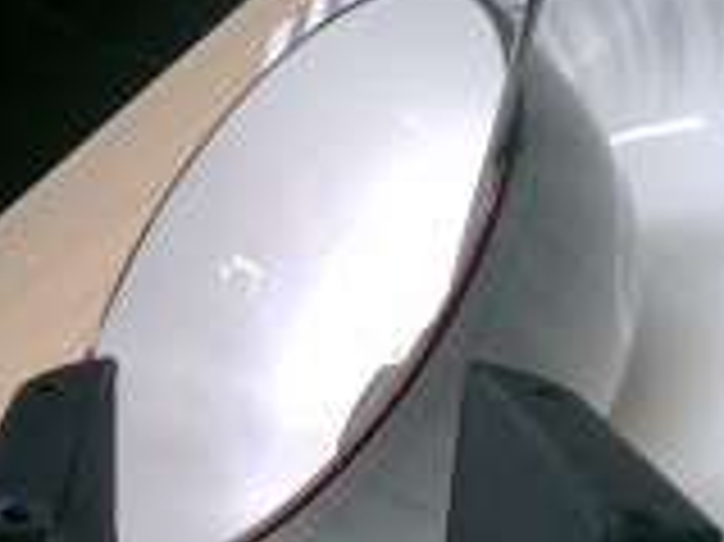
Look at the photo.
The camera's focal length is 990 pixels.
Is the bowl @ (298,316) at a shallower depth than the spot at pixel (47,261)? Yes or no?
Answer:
yes
